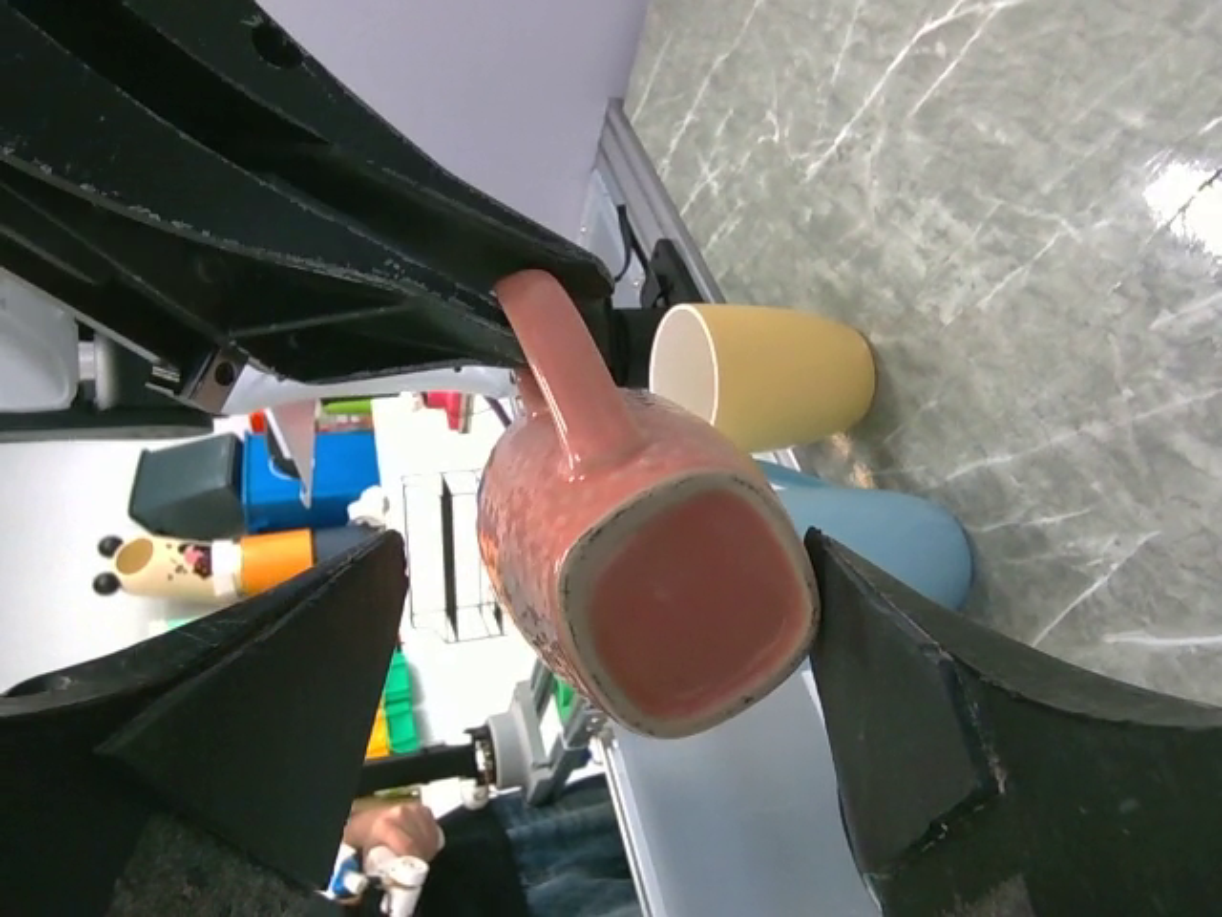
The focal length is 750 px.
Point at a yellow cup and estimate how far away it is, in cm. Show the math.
Pixel: (778, 377)
Edges: (649, 373), (872, 385)
Span in pixels = √((872 − 649)² + (385 − 373)²) = 223 px
Real span ≈ 12.0 cm
Distance = focal length × real span ÷ span in pixels = 750 × 12.0 ÷ 223 = 40.4 cm
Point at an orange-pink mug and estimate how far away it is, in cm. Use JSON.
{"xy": [646, 562], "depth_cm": 12.1}
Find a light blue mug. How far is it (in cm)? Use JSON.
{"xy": [902, 533], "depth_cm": 33.4}
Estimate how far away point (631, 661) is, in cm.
12.4
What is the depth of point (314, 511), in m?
2.782
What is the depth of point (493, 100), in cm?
69.2
